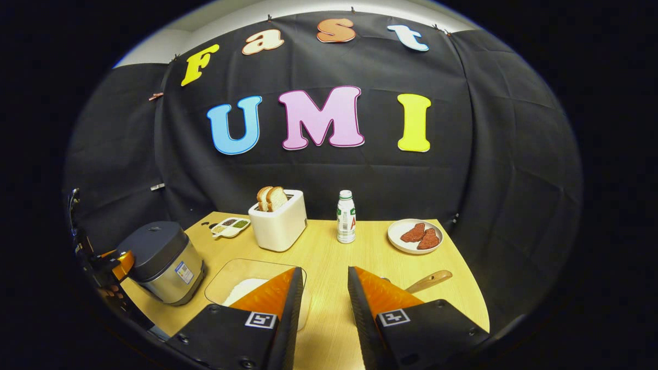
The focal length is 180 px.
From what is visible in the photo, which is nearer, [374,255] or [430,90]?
[374,255]

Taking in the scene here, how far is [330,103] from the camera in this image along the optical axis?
691mm

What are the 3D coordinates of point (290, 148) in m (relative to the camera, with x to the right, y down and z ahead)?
(-0.173, -0.188, 0.762)

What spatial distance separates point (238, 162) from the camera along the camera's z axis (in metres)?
0.792

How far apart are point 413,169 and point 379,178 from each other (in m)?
0.171

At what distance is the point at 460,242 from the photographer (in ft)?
2.356

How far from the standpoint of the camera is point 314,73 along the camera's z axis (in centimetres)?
64.9

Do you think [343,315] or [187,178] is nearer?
[343,315]

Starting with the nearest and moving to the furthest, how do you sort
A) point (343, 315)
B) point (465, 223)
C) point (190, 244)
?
1. point (343, 315)
2. point (190, 244)
3. point (465, 223)

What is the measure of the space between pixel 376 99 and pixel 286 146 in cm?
47.5

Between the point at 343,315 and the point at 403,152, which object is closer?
the point at 343,315

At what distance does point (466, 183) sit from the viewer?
2.380ft

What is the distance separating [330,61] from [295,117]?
1.220 feet

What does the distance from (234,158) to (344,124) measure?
566 mm

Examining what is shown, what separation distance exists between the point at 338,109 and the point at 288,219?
0.548 metres

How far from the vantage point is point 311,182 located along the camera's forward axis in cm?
80.1

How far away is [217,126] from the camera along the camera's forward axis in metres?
0.730

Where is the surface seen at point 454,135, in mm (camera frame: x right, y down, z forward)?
(622, -285, 669)

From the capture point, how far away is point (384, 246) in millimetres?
527

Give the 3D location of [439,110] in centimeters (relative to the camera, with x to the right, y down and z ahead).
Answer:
(53.3, -41.2, 64.3)

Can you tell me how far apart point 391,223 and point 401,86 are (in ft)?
2.283

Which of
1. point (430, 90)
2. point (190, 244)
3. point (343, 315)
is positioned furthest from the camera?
point (430, 90)

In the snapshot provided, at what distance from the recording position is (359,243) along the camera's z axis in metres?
0.560
